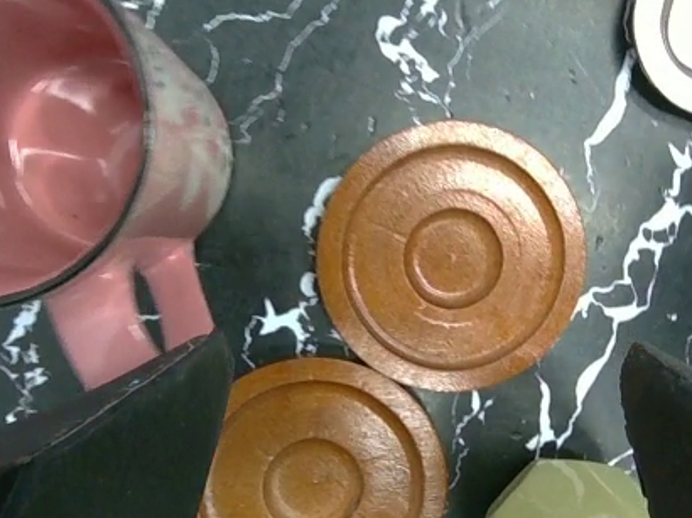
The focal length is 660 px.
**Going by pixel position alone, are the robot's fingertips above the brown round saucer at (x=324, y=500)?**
Yes.

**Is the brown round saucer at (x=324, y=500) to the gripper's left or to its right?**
Left, no doubt.

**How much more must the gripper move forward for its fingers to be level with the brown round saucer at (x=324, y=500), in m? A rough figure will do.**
0.02 meters along the approach axis.

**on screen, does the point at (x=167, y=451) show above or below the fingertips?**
The point at (x=167, y=451) appears below the fingertips in the photo.

